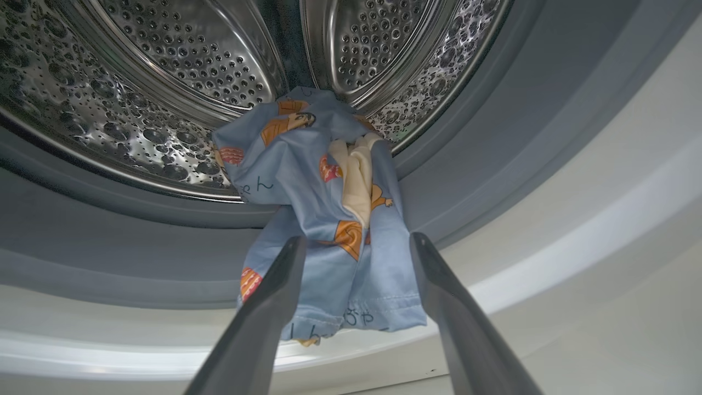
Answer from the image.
Find the depth of the spot at (x=98, y=312). In centimeters, please. Leave out the unit. Answer: 15.7
is the spot at (x=94, y=315) further away than 37 cm from cam
(Y/N) Answer: N
How far into the scene is the spot at (x=134, y=328), counting from the camera in centimeters? Leave out the unit. Answer: 16.7
